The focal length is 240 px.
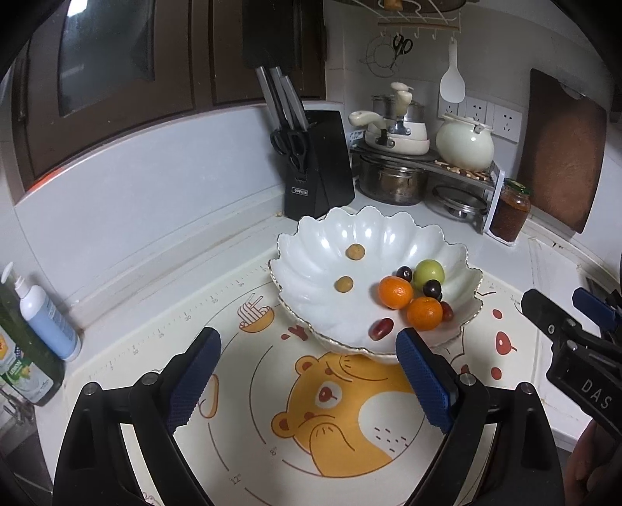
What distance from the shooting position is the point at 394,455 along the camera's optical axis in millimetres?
165

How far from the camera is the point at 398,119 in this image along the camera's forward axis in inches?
18.15

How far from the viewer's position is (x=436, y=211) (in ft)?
1.833

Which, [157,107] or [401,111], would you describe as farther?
[401,111]

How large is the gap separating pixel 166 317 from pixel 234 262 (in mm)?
153

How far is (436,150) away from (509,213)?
0.269m

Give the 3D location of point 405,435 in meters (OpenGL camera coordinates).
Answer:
(0.098, -0.172, -0.180)

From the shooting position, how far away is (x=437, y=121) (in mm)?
534

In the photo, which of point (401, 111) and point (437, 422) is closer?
point (437, 422)

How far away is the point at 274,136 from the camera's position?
0.403 metres

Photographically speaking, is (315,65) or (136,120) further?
(315,65)

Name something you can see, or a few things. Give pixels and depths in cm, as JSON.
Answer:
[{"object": "bear-print mat", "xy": [350, 420], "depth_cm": 20.1}, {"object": "scalloped white bowl", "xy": [331, 238], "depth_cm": 39.0}]

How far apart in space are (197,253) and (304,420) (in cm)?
35.0

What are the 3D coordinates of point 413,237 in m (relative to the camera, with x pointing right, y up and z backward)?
(0.180, 0.046, -0.378)

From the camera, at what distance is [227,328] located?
0.297m

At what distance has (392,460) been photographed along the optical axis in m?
0.162

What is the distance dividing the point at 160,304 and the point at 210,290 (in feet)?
0.297

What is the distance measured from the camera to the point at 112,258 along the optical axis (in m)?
0.303
